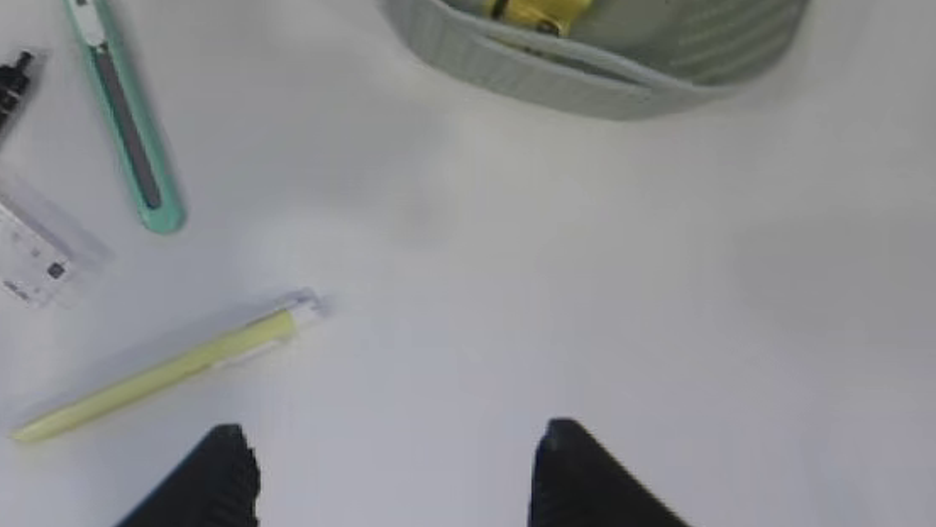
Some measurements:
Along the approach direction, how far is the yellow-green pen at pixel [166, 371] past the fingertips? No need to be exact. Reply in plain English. The approach depth from the fingertips to the yellow-green pen at pixel [166, 371] is about 7 inches.
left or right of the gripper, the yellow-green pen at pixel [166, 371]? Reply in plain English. Aligning the TCP with the yellow-green pen at pixel [166, 371] requires a shift to the left.
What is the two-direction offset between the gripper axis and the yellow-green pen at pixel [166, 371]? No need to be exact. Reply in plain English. Aligning the claw with the yellow-green pen at pixel [166, 371] in the gripper frame takes 3 inches left and 4 inches down.
